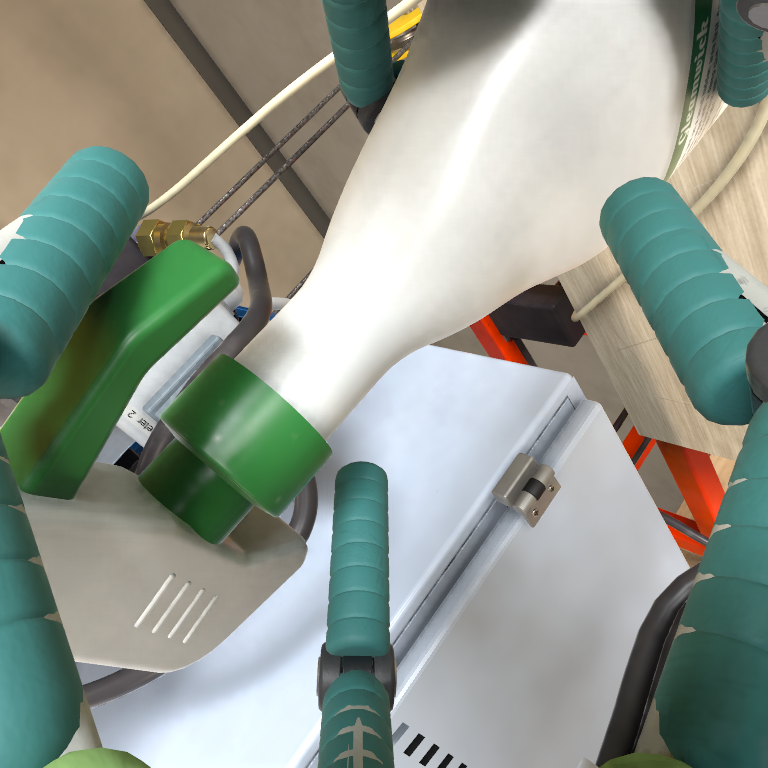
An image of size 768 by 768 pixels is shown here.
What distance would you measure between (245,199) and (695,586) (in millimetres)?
2829

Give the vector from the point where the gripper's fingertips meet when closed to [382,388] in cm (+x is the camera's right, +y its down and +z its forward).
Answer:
(0.1, 1.6, 38.0)

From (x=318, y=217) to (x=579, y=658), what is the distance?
2.685 m

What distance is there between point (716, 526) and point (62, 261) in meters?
0.086

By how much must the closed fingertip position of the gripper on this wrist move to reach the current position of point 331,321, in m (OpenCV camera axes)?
(-0.008, 0.000, 0.002)

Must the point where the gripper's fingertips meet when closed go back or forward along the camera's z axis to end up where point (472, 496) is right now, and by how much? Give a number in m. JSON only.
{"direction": "forward", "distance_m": 0.251}

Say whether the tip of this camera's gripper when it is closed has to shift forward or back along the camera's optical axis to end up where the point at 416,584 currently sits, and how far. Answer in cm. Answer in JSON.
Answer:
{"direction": "forward", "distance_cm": 23.1}

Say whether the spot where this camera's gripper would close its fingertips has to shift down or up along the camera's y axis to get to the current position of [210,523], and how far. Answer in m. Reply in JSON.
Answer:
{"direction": "down", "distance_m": 0.040}

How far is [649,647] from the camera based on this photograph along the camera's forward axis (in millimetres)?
178

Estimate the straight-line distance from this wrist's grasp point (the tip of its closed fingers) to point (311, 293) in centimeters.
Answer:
1.6

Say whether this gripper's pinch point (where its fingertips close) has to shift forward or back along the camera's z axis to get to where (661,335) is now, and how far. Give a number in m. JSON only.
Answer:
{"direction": "back", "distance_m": 0.039}

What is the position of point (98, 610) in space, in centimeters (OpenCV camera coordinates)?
(-4.9, 3.9, 10.9)

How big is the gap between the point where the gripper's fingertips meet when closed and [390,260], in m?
0.014

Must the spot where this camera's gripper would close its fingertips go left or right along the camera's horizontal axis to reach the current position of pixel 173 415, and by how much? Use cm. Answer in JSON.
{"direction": "left", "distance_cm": 3.9}

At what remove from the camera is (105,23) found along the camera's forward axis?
7.468 ft

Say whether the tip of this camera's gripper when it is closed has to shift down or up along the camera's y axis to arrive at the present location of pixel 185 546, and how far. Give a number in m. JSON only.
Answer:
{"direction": "down", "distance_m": 0.043}

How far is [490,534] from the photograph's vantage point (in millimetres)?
379

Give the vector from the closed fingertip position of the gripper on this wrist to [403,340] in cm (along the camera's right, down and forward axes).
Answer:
(0.7, 0.3, 0.9)

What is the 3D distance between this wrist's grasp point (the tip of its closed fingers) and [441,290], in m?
0.018

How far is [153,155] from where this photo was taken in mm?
2453
